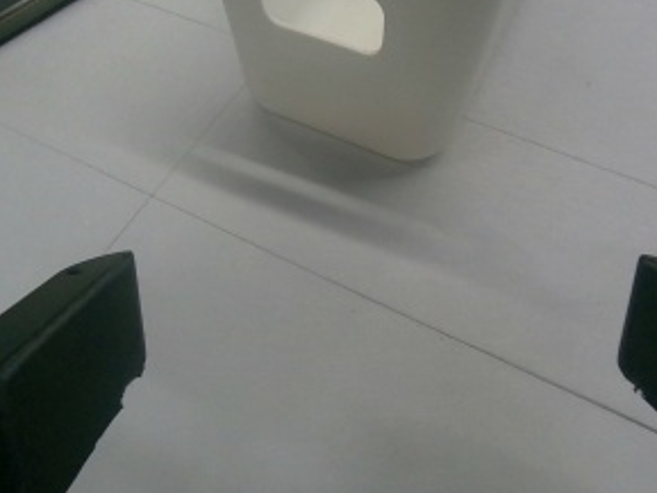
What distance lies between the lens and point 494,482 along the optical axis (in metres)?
0.143

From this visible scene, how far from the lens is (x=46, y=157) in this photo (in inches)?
7.93

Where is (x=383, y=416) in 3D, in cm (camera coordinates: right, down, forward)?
(1.7, 5.3, 15.2)

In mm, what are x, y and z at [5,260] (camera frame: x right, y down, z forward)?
(-118, 5, 180)

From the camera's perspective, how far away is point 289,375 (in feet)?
0.519

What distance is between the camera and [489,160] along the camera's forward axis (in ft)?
0.647

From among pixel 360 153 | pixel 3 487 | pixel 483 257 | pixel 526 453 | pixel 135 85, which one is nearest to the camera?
pixel 3 487

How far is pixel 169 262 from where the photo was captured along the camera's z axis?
0.178 metres

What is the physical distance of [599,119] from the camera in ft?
0.679

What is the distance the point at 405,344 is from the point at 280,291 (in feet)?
0.151

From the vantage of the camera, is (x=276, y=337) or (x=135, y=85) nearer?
(x=276, y=337)

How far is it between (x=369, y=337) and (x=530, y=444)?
0.191 ft

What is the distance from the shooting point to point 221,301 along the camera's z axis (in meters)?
0.171

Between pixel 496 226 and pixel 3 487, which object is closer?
pixel 3 487

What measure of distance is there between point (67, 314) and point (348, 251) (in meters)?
0.119

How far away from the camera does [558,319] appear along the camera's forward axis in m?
0.166

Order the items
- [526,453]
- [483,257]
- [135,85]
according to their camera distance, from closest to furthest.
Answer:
[526,453]
[483,257]
[135,85]

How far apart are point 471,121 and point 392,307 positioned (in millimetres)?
92

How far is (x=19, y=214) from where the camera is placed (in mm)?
189

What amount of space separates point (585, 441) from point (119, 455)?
0.141m

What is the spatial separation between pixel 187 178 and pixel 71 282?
12.3 cm

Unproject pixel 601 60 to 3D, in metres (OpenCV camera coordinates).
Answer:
(0.125, -0.086, 0.224)

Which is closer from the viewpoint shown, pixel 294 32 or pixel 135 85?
pixel 294 32
